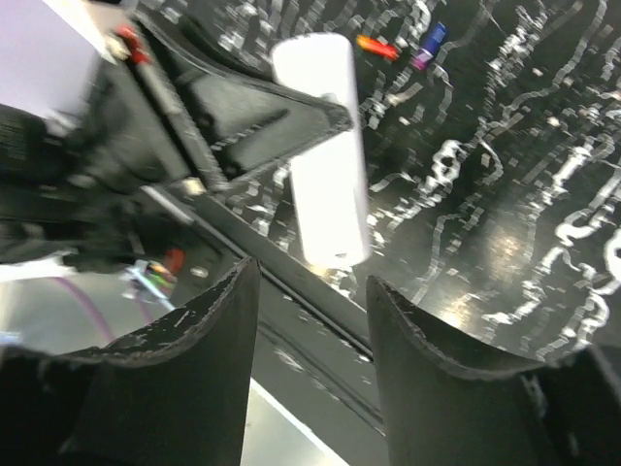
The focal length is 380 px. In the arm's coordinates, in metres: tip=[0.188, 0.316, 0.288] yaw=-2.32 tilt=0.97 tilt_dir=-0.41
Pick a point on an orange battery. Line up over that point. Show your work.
Orange battery: pixel (365, 43)
Where the gripper would land: (427, 259)
Gap right in the image ≈ -0.056 m
Gap up in the image ≈ 0.231 m
Image right, in the arm's axes = (cos(yaw), sin(yaw)) = (cos(-2.32), sin(-2.32)) = (-0.681, -0.732)
Image up, in the arm's axes = (-sin(yaw), cos(yaw)) = (0.732, -0.681)
Move = gap right × image right + gap up × image up = -0.056 × (-0.681, -0.732) + 0.231 × (0.732, -0.681) = (0.207, -0.116) m
Goal = tip + move = (0.188, 0.316) + (0.207, -0.116) = (0.395, 0.200) m
Distance to move = √(0.207² + (-0.116)²) = 0.237 m
Lined up already (within 0.02 m)? 0.237 ≥ 0.02, so no
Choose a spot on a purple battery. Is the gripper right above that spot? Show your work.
Purple battery: pixel (432, 44)
Where the gripper would land: (427, 259)
Gap right in the image ≈ 0.012 m
Gap up in the image ≈ 0.216 m
Image right, in the arm's axes = (cos(yaw), sin(yaw)) = (cos(-2.32), sin(-2.32)) = (-0.681, -0.732)
Image up, in the arm's axes = (-sin(yaw), cos(yaw)) = (0.732, -0.681)
Move = gap right × image right + gap up × image up = 0.012 × (-0.681, -0.732) + 0.216 × (0.732, -0.681) = (0.150, -0.156) m
Goal = tip + move = (0.188, 0.316) + (0.150, -0.156) = (0.338, 0.160) m
Distance to move = √(0.150² + (-0.156)²) = 0.216 m
Lined up (within 0.02 m)? 0.216 ≥ 0.02, so no
